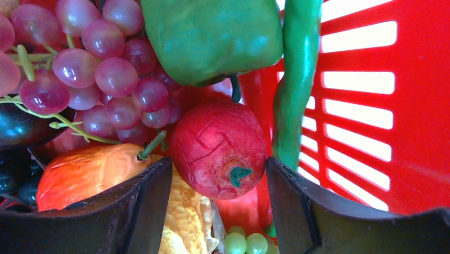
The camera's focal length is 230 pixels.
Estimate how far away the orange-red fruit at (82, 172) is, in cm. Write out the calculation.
Real span ≈ 6.6 cm
Edges: (37, 192), (154, 143)
Span in pixels = sqrt((154 - 37)^2 + (192 - 143)^2) = 127 px
Distance from the camera = focal length * real span / span in pixels = 230 * 6.6 / 127 = 12.0 cm
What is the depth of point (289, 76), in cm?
11.6
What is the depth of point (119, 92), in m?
0.112
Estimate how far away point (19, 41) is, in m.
0.098
